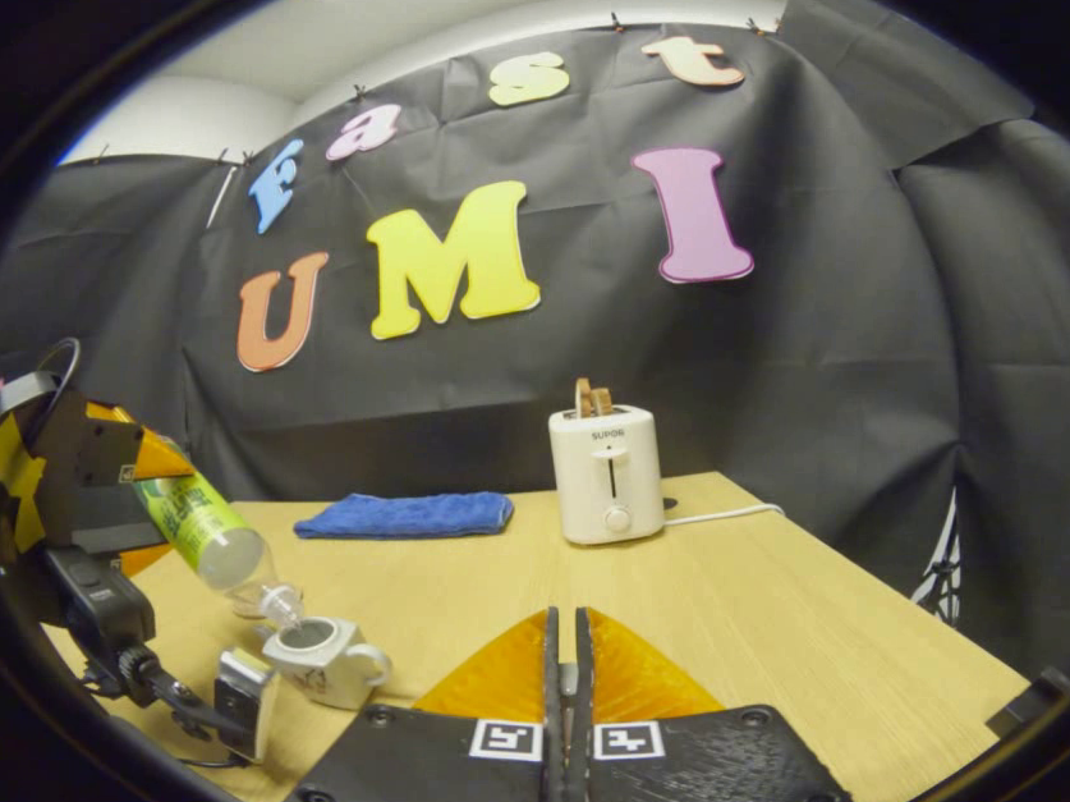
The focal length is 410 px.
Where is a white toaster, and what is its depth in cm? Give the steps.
Pixel: (606, 462)
Edges: (555, 480), (658, 468)
Apparent size = √((658 - 555)² + (480 - 468)²) = 104 px
Physical size ≈ 12.0 cm
Depth = focal length · physical size / apparent size = 410 · 12.0 / 104 = 47.3 cm
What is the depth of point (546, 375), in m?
0.691
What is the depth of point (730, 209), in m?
0.561
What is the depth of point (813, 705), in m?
0.149
